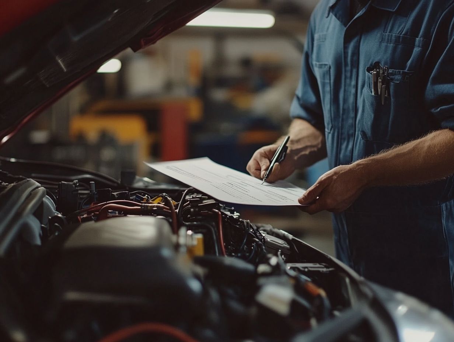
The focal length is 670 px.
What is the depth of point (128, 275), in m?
0.895
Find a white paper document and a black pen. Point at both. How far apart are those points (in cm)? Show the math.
White paper document: at (228, 183), depth ≈ 122.5 cm
Black pen: at (277, 157), depth ≈ 137.9 cm
Offset across the image ≈ 11.4 cm
Depth offset = 137.9 - 122.5 = 15.4 cm
Total distance = √(offset across the image² + depth offset²) = √(11.4² + 15.4²) = 19.2 cm
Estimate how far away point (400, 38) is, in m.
1.323
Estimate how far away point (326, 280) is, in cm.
106.2
